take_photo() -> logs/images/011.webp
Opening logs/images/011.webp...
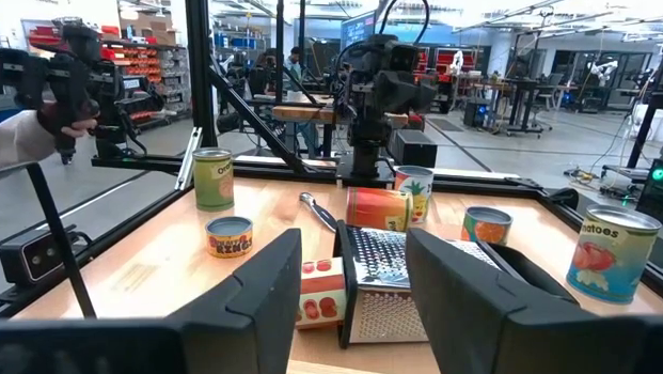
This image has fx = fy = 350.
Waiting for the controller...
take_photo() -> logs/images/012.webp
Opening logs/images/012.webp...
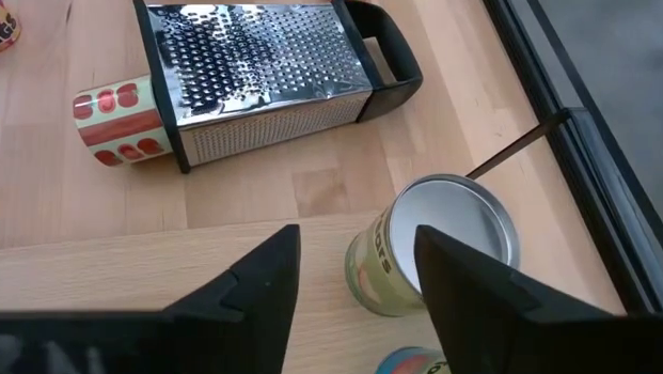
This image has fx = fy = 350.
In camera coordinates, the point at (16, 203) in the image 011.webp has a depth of 2584 mm.
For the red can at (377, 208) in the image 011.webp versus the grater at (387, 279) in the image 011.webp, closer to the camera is the grater.
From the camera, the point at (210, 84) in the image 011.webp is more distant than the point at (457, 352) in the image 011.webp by 669 mm.
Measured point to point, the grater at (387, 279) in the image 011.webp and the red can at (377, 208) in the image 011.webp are 224 mm apart.
